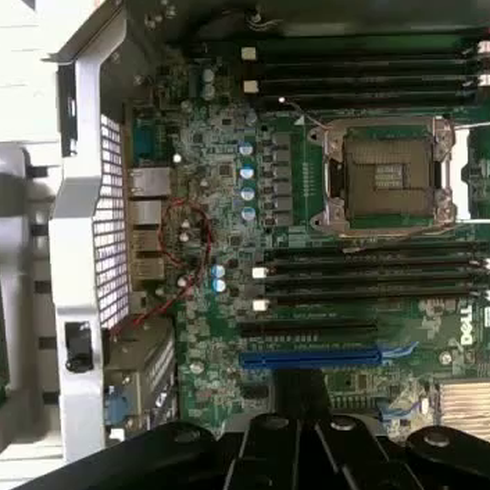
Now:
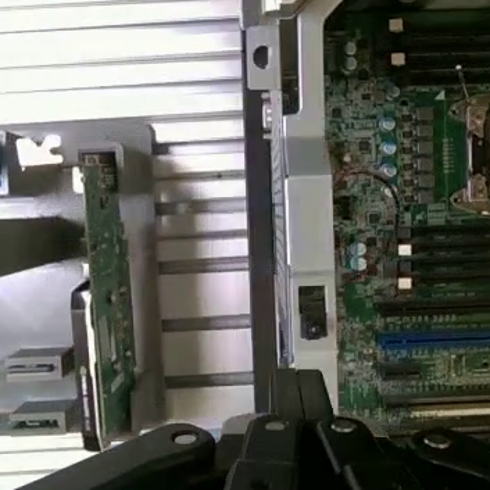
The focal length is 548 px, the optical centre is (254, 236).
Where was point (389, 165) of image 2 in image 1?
[248, 189]
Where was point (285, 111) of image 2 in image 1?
[64, 154]
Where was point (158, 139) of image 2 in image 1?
[34, 162]
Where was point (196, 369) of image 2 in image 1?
hidden
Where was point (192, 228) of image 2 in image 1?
hidden
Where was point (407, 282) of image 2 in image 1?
[259, 304]
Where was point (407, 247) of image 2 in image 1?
[260, 270]
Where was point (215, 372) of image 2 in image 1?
hidden
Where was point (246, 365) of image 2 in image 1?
hidden
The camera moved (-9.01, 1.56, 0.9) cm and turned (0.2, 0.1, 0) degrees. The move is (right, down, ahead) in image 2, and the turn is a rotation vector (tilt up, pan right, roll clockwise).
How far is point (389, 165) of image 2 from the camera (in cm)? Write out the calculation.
Match in image 1: (248, 189)
Lens distortion: small
Without the rotation = (248, 189) rotated by (-0.2, -0.1, 0) degrees = (247, 191)
Shift in x = 247 - 389 = -142 px
Pixels from centre = 247 - 254 = -7 px
Depth = (focal length * move right - pixels from centre * move ahead) / shift = (548 * (-9.01) - (-7) * 0.9) / (-142) = (-4937.48 - (-6.3)) / (-142) = -4931.18 / (-142) = 34.7 cm
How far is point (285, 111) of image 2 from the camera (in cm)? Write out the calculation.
Match in image 1: (64, 154)
Lens distortion: small
Without the rotation = (64, 154) rotated by (-0.2, -0.1, 0) degrees = (63, 156)
Shift in x = 63 - 285 = -222 px
Pixels from centre = 63 - 254 = -191 px
Depth = (focal length * move right - pixels from centre * move ahead) / shift = (548 * (-9.01) - (-191) * 0.9) / (-222) = (-4937.48 - (-171.9)) / (-222) = -4765.58 / (-222) = 21.5 cm
